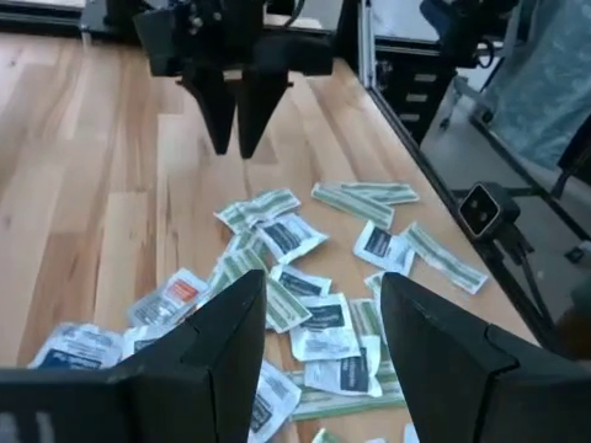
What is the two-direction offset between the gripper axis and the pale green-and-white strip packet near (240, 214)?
In the end effector's frame, pointing the fingers straight at the pale green-and-white strip packet near (240, 214) calls for a shift of 6.3 centimeters left and 6.8 centimeters down.
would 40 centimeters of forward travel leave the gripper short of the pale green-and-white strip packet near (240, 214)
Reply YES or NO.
NO
